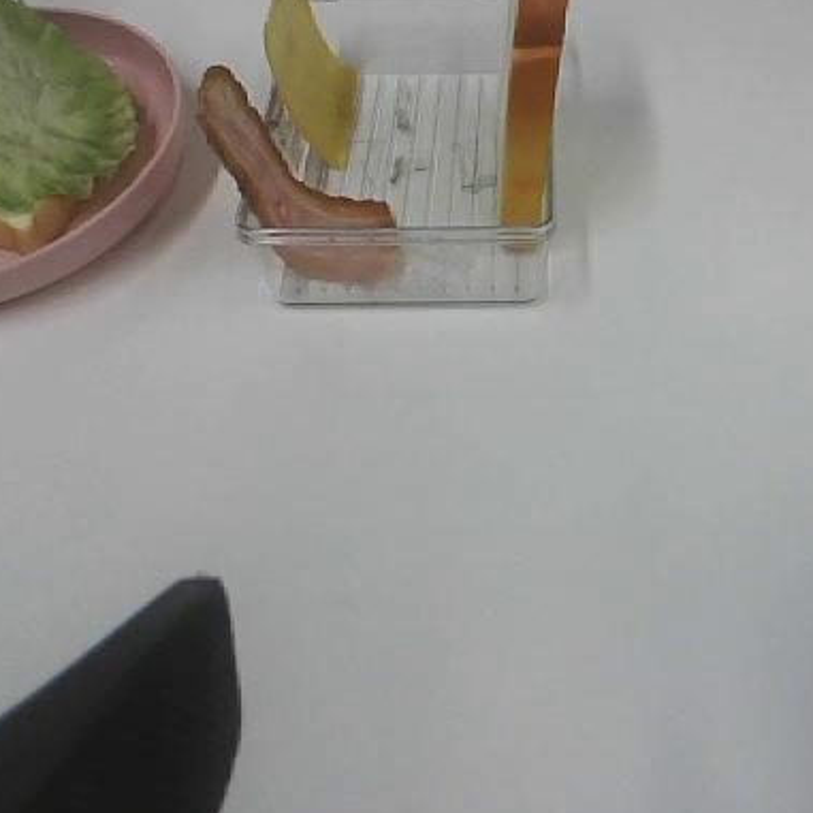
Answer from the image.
What's the depth of the bacon in this frame? (Unit: metres) Use a full sentence.
Along the camera's viewing axis, the bacon is 0.45m out.
Lateral offset direction of the bacon relative to the TCP: left or right? Use a full sentence.
Relative to my fingers, the bacon is on my left.
